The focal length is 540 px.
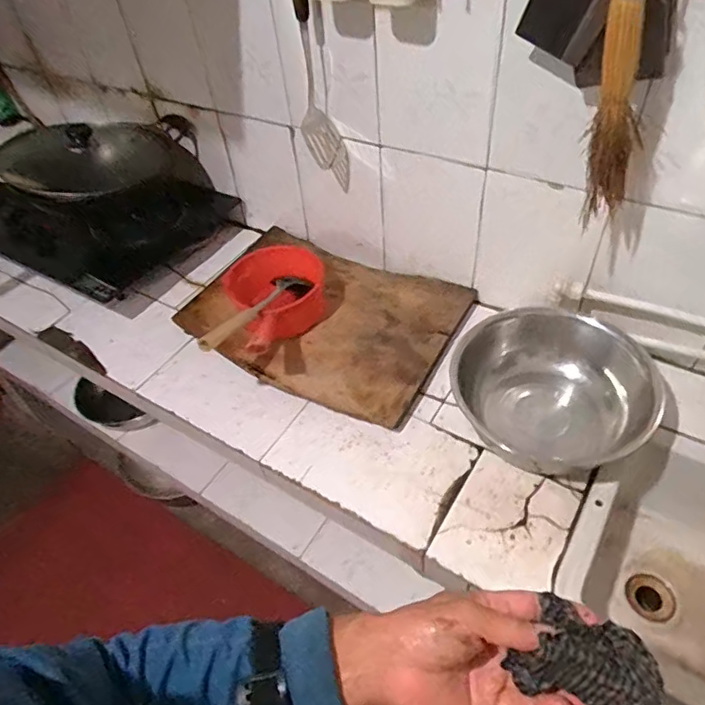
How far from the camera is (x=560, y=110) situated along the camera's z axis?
79.7cm

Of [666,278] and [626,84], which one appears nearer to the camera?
[626,84]

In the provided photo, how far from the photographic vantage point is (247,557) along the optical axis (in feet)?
5.07

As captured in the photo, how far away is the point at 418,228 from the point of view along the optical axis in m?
1.13

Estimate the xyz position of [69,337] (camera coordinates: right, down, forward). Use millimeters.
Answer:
(-596, -32, 1142)

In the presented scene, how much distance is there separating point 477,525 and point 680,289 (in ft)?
1.63

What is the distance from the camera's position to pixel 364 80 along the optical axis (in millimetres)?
939

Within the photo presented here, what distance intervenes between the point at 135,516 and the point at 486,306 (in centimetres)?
121.1

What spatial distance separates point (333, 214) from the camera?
4.026 ft

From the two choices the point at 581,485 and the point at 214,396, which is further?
the point at 214,396

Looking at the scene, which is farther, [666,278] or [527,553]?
[666,278]

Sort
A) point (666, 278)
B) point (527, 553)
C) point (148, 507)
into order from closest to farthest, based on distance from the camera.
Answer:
point (527, 553) → point (666, 278) → point (148, 507)

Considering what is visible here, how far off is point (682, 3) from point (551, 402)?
1.889 ft

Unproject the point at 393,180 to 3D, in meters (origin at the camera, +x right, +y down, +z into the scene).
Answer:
(0.081, -0.341, 1.078)

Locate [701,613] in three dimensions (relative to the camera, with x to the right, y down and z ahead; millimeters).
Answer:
(550, 411, 853)

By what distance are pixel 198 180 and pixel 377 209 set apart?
1.735 feet

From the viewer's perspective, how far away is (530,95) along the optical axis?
79.8 centimetres

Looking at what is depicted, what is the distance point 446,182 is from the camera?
1.02 meters

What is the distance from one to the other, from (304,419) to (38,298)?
0.80m

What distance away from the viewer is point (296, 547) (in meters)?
1.23

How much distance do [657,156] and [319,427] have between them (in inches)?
25.53

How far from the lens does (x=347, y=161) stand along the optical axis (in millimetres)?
1073

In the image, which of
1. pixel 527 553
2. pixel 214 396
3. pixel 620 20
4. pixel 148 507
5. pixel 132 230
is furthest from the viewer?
pixel 148 507
